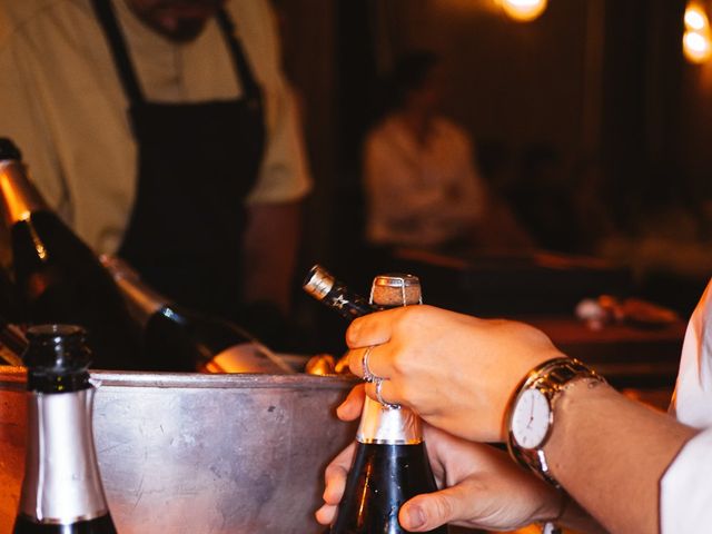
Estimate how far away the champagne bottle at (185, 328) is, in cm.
96.3
